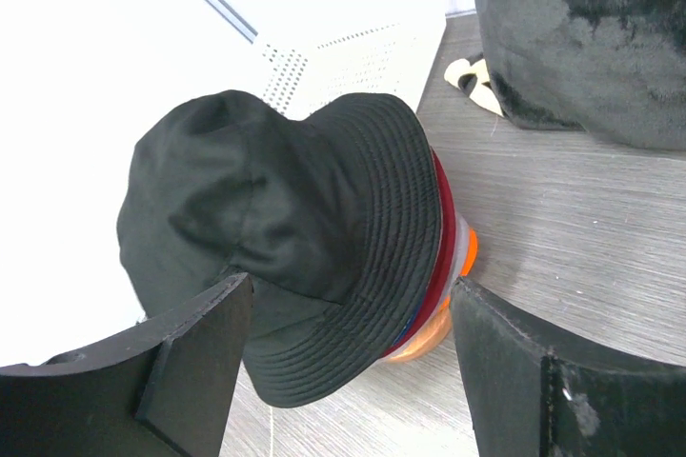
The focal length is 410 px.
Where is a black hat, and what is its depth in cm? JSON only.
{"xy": [294, 202], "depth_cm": 23.8}
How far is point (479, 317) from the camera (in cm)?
11.2
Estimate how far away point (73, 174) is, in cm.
72.7
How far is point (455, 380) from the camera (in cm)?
37.4
